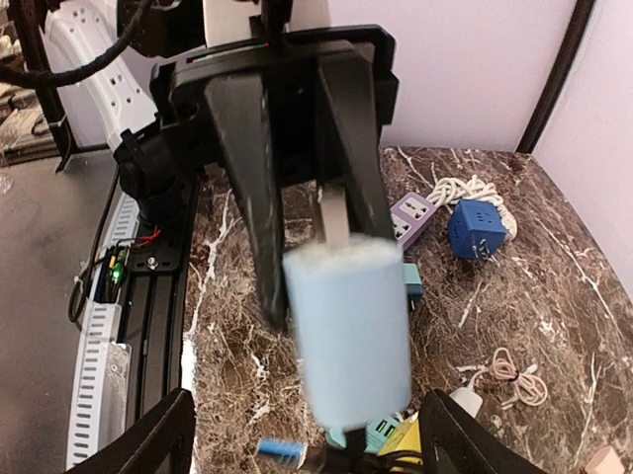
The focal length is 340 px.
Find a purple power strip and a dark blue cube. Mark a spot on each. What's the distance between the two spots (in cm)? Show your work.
Purple power strip: at (411, 212), depth ≈ 45.0 cm
Dark blue cube: at (476, 227), depth ≈ 39.9 cm
Gap across the image ≈ 7.6 cm
Depth gap = 45.0 - 39.9 = 5.1 cm
Total distance = √(gap across the image² + depth gap²) = √(7.6² + 5.1²) = 9.2 cm
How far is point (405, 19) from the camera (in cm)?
46.7
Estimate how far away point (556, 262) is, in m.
0.45
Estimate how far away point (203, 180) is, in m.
0.48
